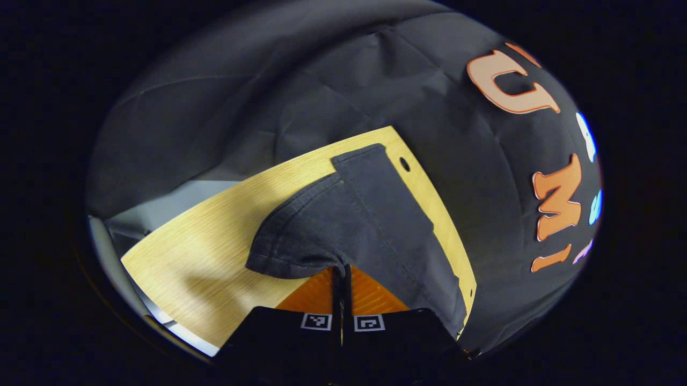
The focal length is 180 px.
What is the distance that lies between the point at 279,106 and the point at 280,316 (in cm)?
69.8

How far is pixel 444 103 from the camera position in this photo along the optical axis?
1.371 ft

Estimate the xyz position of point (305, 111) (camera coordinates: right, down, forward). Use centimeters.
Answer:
(-15.3, -38.8, 59.5)

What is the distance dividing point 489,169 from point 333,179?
567 millimetres

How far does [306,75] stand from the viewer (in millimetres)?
439

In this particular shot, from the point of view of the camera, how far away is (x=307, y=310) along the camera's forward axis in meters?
0.074

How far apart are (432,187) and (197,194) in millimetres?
1043

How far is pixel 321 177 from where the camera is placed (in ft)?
0.860

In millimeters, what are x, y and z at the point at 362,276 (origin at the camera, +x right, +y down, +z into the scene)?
(14, 67, 114)

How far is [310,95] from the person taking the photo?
1.755ft

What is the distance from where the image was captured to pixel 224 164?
2.204 feet

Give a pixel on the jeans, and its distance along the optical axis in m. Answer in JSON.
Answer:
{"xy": [370, 215], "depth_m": 0.296}

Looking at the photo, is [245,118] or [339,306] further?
[245,118]

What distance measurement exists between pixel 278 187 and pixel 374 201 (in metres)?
0.183

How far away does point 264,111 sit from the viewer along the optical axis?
52.8 cm

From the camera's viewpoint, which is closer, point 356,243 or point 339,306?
point 339,306

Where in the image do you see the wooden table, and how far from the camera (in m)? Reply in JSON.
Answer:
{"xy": [209, 236], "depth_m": 0.131}

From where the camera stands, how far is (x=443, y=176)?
601 millimetres

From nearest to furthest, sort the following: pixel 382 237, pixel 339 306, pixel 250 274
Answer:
pixel 339 306, pixel 250 274, pixel 382 237
